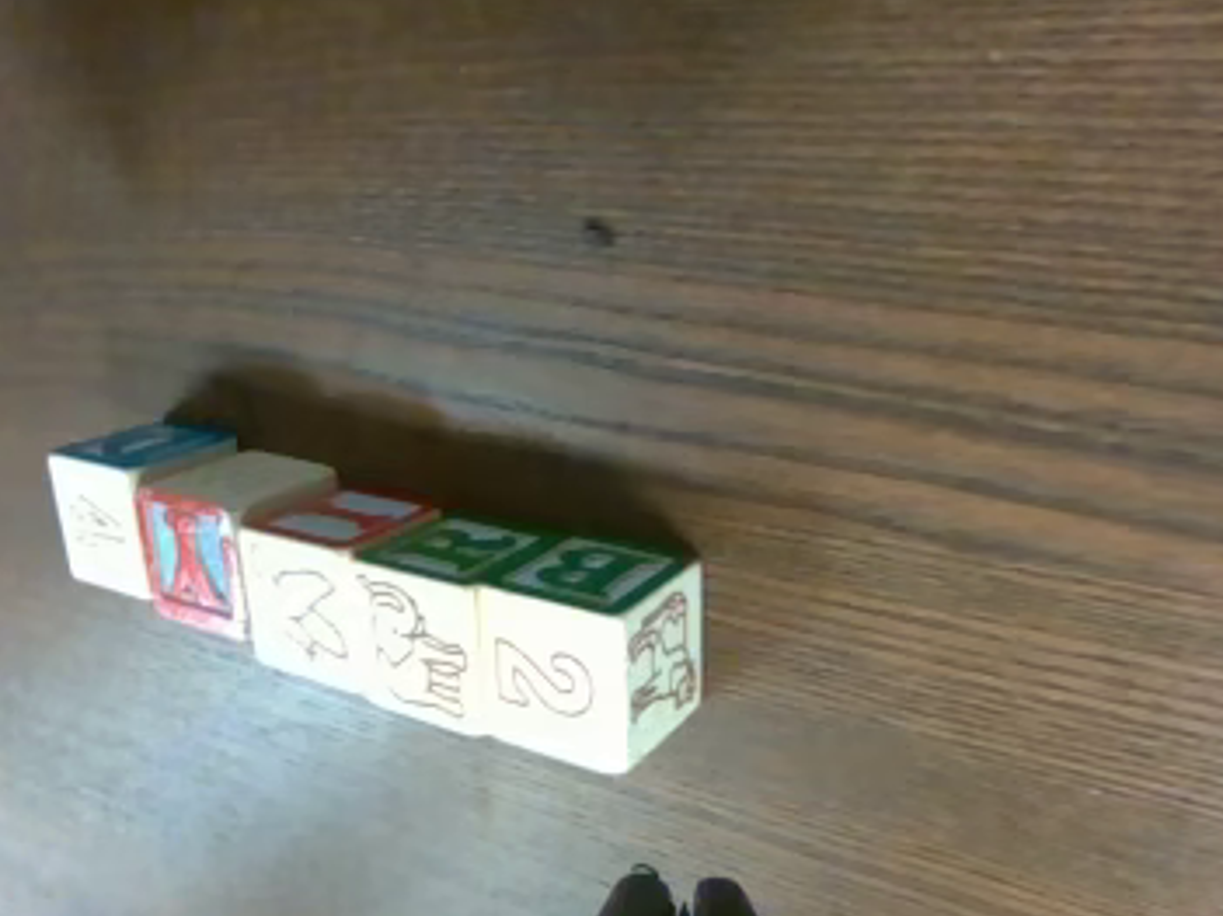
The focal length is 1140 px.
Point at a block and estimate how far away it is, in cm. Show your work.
Position in the image: (99, 468)
Opposite edges: (70, 573), (159, 424)
Apparent size = √((159 - 70)² + (573 - 424)²) = 174 px
Real size ≈ 3.9 cm
Depth = focal length · real size / apparent size = 1140 · 3.9 / 174 = 25.6 cm
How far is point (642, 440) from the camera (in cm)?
20.6
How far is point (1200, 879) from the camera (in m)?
0.178
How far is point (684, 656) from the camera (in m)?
0.205
